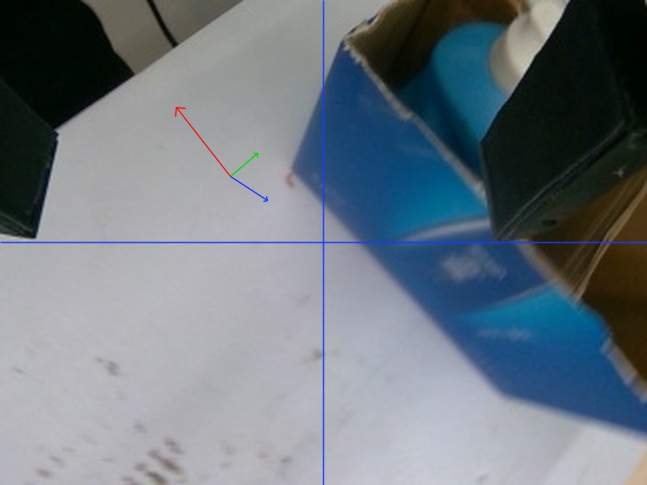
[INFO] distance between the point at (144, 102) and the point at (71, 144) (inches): 2.5
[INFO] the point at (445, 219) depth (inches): 9.0
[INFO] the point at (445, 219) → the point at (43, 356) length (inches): 10.9
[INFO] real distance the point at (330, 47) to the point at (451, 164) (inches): 9.3
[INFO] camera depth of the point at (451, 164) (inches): 7.6
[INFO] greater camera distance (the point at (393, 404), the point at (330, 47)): point at (330, 47)
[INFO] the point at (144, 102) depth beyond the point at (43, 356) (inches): 1.9
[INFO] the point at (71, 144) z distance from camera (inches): 12.7
